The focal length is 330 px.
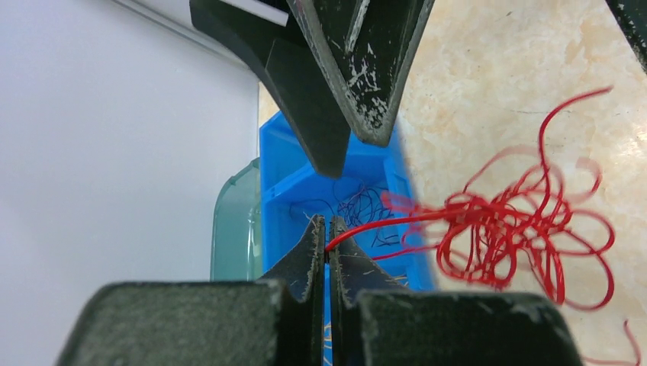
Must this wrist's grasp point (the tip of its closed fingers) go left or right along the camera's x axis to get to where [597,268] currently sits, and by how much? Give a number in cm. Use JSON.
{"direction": "right", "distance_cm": 25.8}

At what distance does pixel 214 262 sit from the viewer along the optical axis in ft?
2.359

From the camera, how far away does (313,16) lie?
0.378 ft

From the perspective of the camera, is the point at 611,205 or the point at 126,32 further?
the point at 126,32

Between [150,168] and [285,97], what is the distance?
0.637 metres

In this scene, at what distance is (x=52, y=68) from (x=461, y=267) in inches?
31.58

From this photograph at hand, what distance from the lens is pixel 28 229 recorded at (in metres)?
0.531

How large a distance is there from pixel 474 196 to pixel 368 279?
37.9 cm

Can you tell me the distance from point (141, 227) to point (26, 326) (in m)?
0.218

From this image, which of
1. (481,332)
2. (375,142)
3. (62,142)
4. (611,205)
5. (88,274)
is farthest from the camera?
(62,142)

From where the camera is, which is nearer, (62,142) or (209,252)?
(62,142)

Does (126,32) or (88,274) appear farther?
(126,32)

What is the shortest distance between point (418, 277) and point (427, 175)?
0.154 meters

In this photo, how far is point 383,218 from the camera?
0.509 metres

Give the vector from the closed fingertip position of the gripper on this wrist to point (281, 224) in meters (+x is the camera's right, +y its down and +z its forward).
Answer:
(-0.082, 0.052, 0.417)

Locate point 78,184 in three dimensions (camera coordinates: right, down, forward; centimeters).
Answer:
(-45.9, 0.2, 59.8)

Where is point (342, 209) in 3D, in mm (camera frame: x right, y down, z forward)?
(25, 46, 578)

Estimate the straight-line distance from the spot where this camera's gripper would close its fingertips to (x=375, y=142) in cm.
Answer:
4.9

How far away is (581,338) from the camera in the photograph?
1.016ft

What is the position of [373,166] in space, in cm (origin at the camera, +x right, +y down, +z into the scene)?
(6.5, -2.4, 48.4)

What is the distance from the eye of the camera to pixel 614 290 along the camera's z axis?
0.301 meters

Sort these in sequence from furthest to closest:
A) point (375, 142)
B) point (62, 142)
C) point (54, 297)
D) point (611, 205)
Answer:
point (62, 142), point (54, 297), point (611, 205), point (375, 142)

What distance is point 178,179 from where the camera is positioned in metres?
0.732

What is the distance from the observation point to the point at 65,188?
1.912 ft

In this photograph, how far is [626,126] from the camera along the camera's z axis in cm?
32.1

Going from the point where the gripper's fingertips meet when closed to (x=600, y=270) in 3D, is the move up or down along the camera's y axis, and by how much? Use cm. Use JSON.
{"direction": "down", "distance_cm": 6.4}

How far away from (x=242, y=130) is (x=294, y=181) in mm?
446
